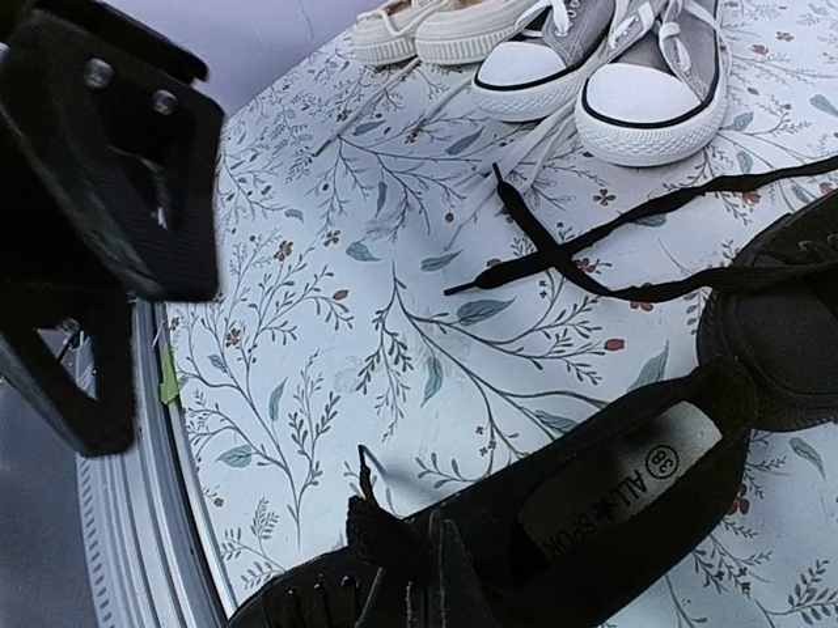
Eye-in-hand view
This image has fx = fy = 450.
**Question:** Which direction, right or left, would a camera pan that heads toward the dark shoe at (781, 330)?
**Answer:** right

**Question:** Trimming one side off the image so that the dark shoe at (781, 330) stays in, which side goes, the left or right?
**Answer:** left

